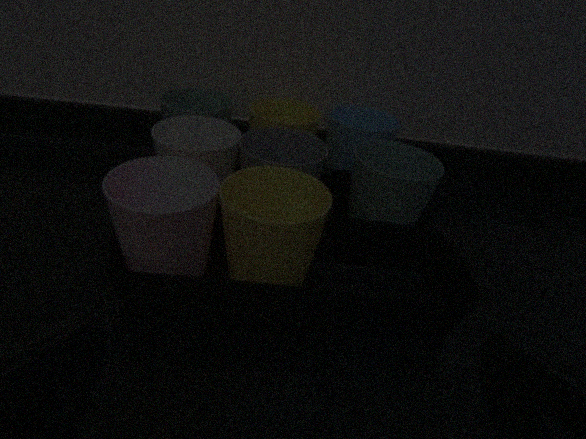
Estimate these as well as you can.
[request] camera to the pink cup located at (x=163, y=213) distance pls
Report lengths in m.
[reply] 0.230 m.
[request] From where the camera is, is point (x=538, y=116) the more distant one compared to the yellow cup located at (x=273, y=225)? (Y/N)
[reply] Y.
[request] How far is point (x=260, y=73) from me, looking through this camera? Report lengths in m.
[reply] 0.450 m.
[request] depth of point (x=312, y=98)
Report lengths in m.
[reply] 0.465 m.
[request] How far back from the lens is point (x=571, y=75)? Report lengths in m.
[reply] 0.460 m.
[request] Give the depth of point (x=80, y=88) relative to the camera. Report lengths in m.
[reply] 0.461 m.
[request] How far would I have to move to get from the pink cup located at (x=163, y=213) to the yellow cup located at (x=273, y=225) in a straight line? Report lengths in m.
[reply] 0.066 m.
